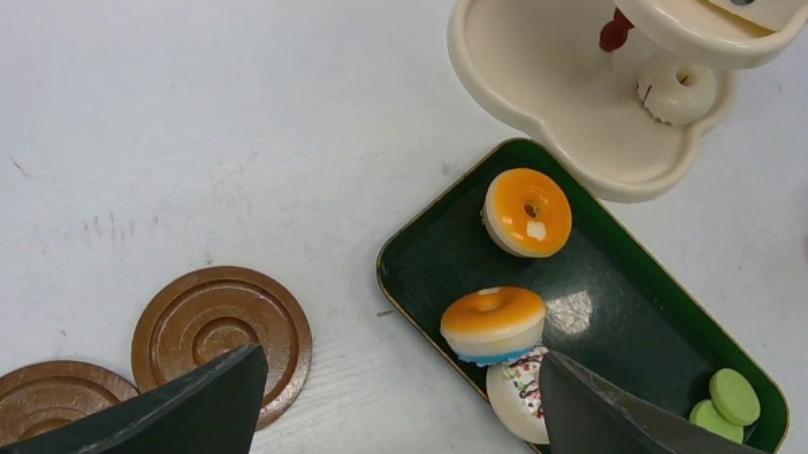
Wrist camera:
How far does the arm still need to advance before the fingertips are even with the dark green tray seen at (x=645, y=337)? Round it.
roughly 16 cm
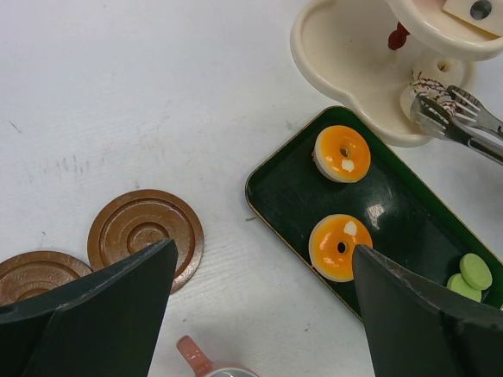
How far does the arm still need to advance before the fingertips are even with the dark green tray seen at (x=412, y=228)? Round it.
roughly 17 cm
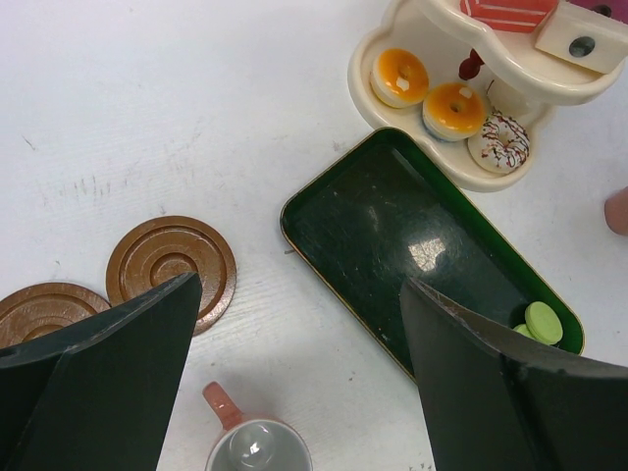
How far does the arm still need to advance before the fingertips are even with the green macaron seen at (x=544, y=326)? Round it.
roughly 10 cm
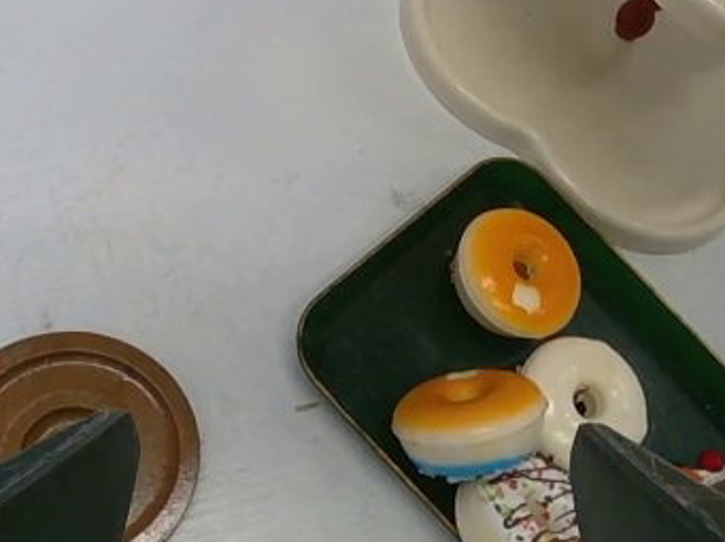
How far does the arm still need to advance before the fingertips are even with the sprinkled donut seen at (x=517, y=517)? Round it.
roughly 9 cm
